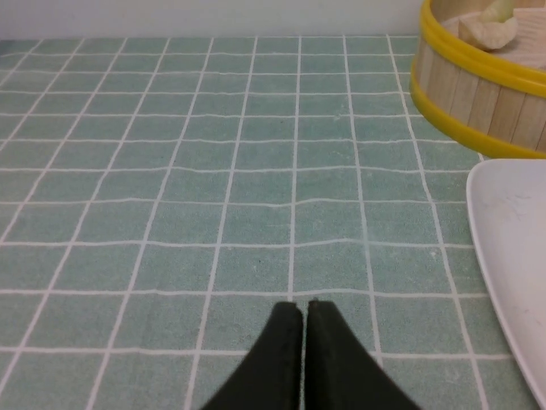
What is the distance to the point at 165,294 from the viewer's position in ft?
0.951

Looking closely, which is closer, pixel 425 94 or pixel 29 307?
pixel 29 307

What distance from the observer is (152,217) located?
33.8 centimetres

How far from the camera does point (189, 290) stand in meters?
0.292

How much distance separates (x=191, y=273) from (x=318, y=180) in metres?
0.116

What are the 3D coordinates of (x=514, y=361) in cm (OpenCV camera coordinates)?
(12.0, 7.8, 25.2)

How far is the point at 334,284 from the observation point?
11.47 inches

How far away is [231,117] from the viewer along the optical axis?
42.9 centimetres

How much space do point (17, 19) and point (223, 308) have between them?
17.21 inches

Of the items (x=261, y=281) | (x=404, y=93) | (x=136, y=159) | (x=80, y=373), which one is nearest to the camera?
(x=80, y=373)

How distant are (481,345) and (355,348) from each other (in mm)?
196

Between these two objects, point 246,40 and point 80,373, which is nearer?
point 80,373

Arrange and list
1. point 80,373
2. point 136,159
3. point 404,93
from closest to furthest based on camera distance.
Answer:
point 80,373, point 136,159, point 404,93

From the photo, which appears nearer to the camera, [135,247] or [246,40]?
[135,247]

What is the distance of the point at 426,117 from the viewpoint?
41.8 centimetres

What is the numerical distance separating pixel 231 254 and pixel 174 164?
10.3cm

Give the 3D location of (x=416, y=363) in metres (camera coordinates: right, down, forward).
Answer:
(0.071, 0.079, 0.252)

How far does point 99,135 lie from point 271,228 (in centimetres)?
17.3

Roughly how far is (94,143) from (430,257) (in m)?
0.265

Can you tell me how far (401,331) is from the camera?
267mm

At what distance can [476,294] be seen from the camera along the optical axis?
0.930 ft

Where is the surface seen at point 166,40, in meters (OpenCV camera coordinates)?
(-0.110, -0.172, 0.544)

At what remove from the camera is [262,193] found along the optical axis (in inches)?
13.92
